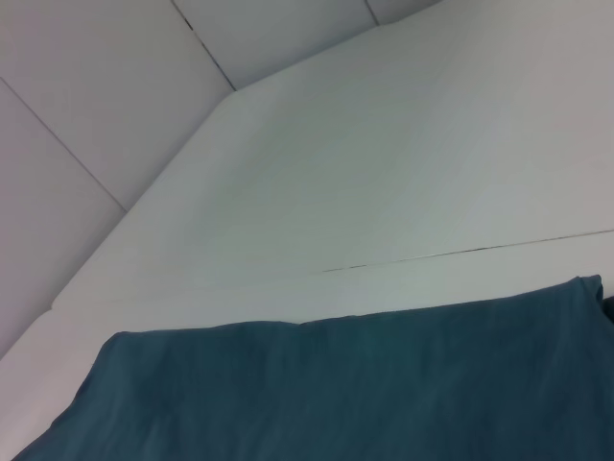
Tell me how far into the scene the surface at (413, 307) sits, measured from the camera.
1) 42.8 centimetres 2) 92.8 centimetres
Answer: 1
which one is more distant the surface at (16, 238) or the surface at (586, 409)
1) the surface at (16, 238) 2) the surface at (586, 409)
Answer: 1
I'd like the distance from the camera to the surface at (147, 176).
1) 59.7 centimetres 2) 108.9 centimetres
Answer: 2
